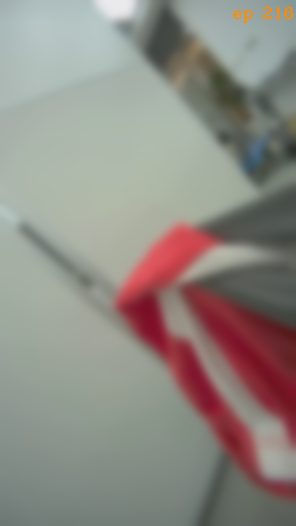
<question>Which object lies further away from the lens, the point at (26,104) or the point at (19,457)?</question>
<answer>point at (26,104)</answer>
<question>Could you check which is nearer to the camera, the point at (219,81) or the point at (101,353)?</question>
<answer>point at (101,353)</answer>
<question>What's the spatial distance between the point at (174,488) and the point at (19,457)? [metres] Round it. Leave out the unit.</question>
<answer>0.42</answer>
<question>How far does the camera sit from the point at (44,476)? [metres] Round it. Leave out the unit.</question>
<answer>0.41</answer>
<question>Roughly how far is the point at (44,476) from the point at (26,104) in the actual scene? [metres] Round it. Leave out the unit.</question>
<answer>0.99</answer>
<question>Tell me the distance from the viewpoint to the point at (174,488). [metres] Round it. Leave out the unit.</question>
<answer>0.52</answer>
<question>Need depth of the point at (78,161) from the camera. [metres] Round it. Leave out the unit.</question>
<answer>0.64</answer>
